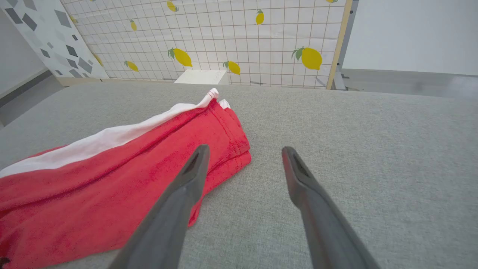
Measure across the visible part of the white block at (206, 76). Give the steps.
Real size: about 23.3 cm
Edges: (179, 76), (227, 77)
Apparent size = sqrt((227 - 179)^2 + (77 - 76)^2) = 48 px
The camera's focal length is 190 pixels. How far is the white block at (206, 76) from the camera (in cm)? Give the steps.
Distance = focal length * real size / apparent size = 190 * 23.3 / 48 = 92.2 cm
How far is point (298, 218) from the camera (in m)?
0.164
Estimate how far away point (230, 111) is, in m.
0.260
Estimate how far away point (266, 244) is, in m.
0.153
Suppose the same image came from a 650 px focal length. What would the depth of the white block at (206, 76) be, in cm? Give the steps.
Distance = focal length * real size / apparent size = 650 * 23.3 / 48 = 315.5 cm
